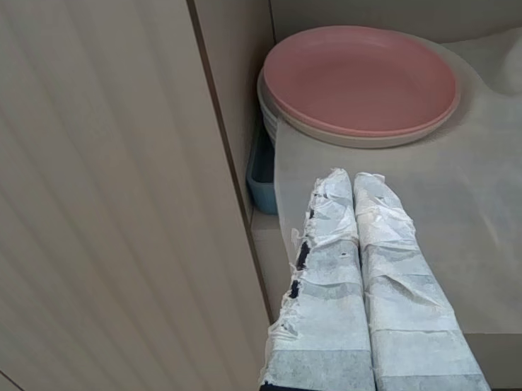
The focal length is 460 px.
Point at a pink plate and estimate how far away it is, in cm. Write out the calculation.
Pixel: (359, 79)
Opposite edges: (261, 74), (459, 100)
Size in pixels = sqrt((459 - 261)^2 + (100 - 74)^2) = 200 px
Real size ≈ 19.3 cm
Distance = focal length * real size / size in pixels = 460 * 19.3 / 200 = 44.4 cm
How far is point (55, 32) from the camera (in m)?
0.287
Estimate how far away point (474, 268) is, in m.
0.445
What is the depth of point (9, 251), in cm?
42.9
